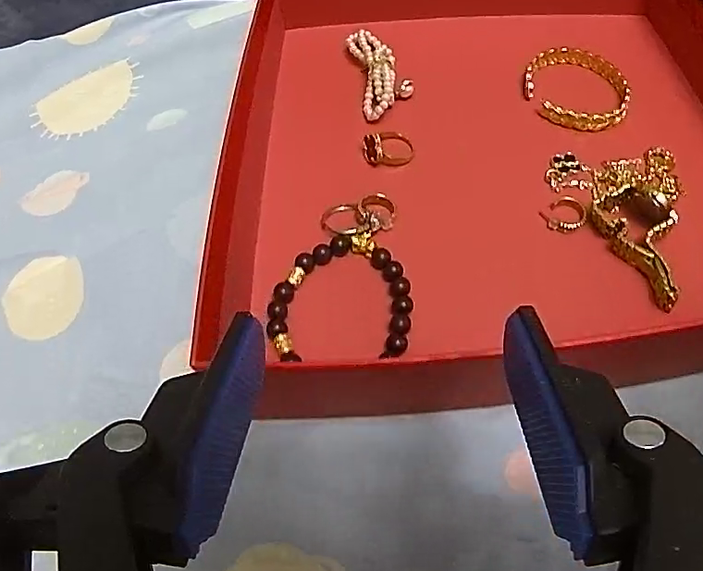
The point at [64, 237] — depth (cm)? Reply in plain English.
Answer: The estimated depth of the point at [64, 237] from the camera is 25.1 cm.
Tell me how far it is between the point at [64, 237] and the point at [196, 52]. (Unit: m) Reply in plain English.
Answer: Measured in 3D, the distance from the point at [64, 237] to the point at [196, 52] is 0.141 m.
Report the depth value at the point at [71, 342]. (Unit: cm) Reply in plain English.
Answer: From the viewpoint of this photo, the point at [71, 342] is 22.2 cm away.
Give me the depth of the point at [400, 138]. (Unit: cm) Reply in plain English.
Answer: The point at [400, 138] has a depth from the camera of 26.8 cm.
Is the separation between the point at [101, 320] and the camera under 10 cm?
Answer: no
